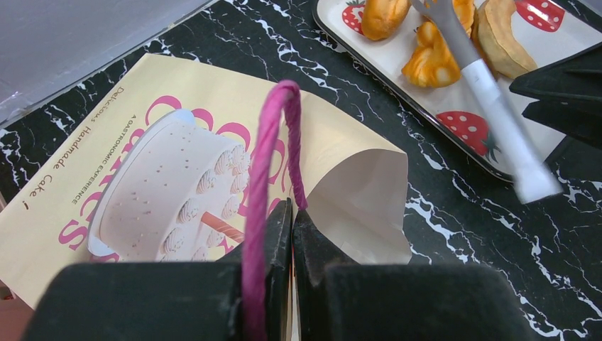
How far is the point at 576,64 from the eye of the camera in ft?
0.76

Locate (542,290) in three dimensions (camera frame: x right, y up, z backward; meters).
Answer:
(0.256, -0.121, -0.315)

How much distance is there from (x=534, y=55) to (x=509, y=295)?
50.2 centimetres

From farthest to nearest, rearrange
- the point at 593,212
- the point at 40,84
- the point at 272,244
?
the point at 40,84
the point at 593,212
the point at 272,244

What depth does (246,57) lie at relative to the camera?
404 mm

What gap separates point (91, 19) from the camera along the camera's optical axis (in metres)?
0.37

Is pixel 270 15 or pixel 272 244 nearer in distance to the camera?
pixel 272 244

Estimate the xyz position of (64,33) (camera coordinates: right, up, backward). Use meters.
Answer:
(-0.276, 0.168, -0.362)

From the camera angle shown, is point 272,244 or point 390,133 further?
point 390,133

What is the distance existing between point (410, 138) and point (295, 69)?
0.17 m

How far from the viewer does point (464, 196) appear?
0.35m

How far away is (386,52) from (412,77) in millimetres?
63

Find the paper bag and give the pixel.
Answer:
(106, 99)

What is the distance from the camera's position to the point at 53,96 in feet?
1.26

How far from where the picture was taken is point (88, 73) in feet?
1.30

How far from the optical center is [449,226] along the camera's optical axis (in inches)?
13.19

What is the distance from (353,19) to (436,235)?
0.984ft

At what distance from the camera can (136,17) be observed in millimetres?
399
